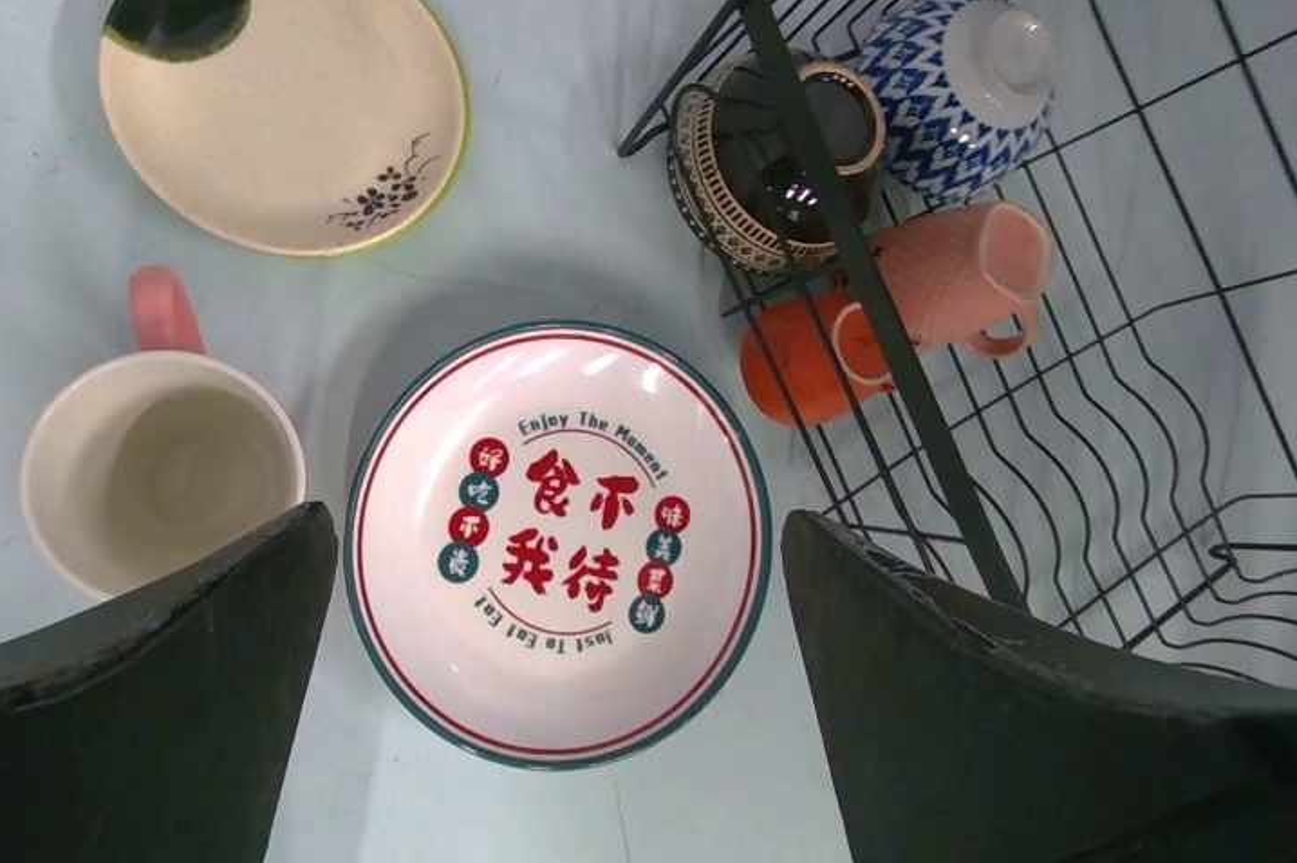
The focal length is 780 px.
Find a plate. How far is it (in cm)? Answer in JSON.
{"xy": [557, 556], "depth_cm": 36.4}
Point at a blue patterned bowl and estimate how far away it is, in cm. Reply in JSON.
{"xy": [956, 58], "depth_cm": 39.2}
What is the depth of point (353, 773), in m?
0.34
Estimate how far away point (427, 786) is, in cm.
35.4
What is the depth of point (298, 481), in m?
0.25
